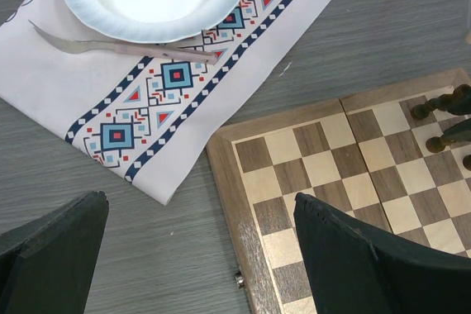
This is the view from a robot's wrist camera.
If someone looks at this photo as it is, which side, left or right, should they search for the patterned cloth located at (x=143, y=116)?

Left.

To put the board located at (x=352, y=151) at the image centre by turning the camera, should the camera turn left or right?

Right.

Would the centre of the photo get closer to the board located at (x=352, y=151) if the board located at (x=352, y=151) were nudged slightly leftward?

Yes.

